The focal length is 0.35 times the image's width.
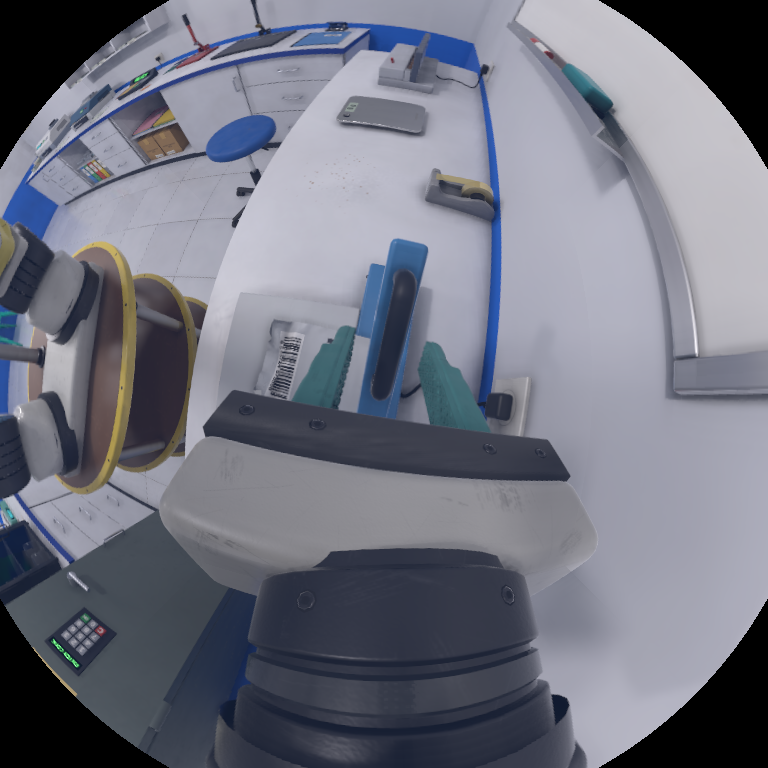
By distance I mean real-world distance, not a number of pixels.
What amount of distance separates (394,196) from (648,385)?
52.6cm

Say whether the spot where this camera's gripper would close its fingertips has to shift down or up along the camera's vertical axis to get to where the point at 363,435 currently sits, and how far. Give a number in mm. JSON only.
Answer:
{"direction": "down", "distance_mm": 38}

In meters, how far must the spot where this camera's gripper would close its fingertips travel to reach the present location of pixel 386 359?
0.007

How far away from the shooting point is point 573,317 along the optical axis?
0.233 m

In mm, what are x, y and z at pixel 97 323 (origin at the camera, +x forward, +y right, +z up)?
(280, -544, 115)

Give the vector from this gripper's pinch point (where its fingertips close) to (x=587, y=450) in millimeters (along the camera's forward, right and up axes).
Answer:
(6, 186, -86)

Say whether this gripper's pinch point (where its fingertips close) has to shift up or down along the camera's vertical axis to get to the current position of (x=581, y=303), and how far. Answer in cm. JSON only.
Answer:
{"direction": "up", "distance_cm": 6.2}

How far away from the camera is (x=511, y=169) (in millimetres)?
370

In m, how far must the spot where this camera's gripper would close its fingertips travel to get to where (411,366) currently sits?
0.257

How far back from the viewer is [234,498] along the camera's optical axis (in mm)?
43

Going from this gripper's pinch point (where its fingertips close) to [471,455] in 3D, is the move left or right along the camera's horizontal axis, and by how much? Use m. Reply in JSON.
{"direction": "right", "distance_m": 0.022}

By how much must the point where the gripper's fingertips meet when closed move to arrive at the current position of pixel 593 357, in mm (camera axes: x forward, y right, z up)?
(16, 200, 2)

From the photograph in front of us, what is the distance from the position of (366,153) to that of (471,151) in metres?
0.279

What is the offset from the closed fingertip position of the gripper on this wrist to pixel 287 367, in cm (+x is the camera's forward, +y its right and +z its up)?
(17.7, -14.0, -0.1)

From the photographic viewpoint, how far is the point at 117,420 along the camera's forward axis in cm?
28.6

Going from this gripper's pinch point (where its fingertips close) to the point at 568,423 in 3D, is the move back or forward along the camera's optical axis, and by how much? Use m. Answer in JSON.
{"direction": "forward", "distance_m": 0.040}

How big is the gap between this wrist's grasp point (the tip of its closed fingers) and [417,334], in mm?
268

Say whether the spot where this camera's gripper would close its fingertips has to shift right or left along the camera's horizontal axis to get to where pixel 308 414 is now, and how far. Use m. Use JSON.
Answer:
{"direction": "left", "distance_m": 0.024}

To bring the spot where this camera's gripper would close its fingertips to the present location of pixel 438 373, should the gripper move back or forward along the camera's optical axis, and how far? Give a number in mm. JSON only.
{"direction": "back", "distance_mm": 45}

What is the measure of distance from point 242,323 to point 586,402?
17.95 inches
